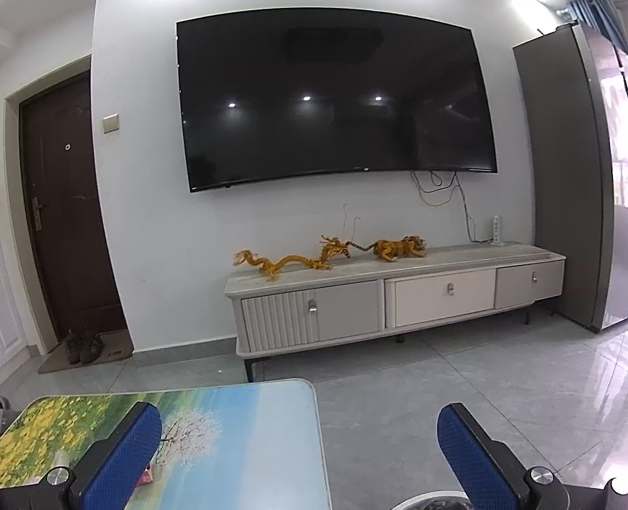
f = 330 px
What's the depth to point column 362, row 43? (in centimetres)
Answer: 135.8 centimetres
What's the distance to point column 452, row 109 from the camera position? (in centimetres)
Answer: 148.6 centimetres
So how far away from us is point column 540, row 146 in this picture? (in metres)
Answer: 1.596 metres
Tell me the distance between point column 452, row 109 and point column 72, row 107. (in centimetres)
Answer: 243.3 centimetres
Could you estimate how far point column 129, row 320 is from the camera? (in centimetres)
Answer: 147.8 centimetres
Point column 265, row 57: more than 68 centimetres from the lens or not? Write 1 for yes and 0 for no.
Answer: 1
